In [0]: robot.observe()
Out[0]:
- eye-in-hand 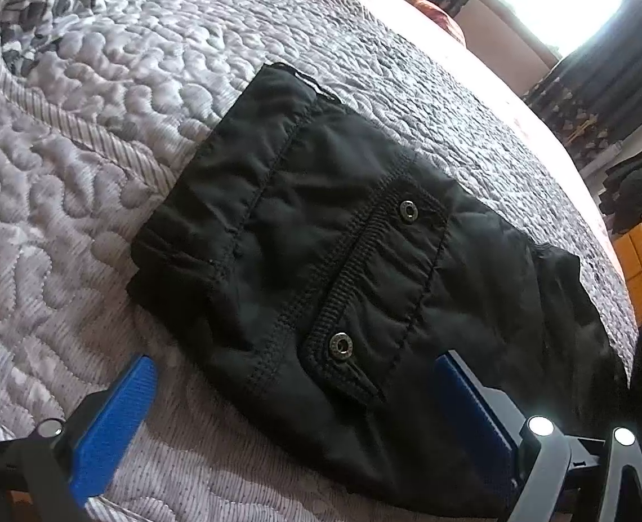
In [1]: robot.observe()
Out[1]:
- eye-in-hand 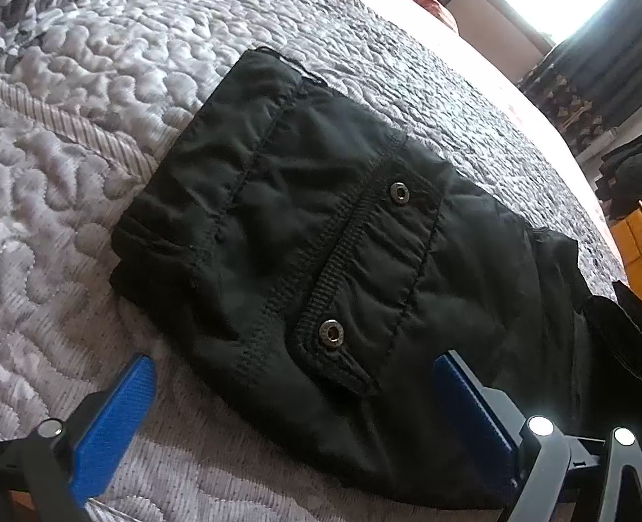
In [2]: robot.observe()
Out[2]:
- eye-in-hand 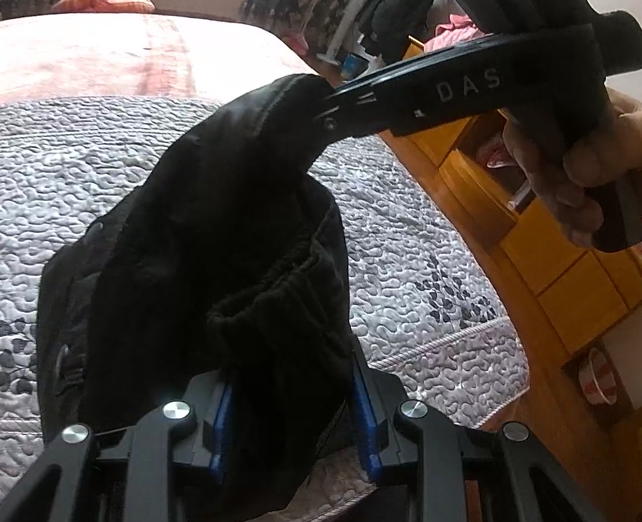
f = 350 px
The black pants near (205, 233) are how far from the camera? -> 11.7 cm.
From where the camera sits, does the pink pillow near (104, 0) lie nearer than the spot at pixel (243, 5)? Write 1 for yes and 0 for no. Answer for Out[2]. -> 1
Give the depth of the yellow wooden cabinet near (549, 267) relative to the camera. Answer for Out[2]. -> 157.7 cm.
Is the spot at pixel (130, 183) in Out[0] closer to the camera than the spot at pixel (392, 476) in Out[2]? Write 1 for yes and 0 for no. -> 0
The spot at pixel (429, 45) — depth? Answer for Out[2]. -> 194.1 cm.
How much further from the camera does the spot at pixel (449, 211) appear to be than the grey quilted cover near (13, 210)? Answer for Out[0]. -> 8.1 cm.
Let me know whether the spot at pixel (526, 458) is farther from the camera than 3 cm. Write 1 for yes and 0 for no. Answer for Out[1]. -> 1
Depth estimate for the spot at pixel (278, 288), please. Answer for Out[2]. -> 9.9 cm.
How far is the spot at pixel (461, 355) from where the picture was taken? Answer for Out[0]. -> 16.9 cm.
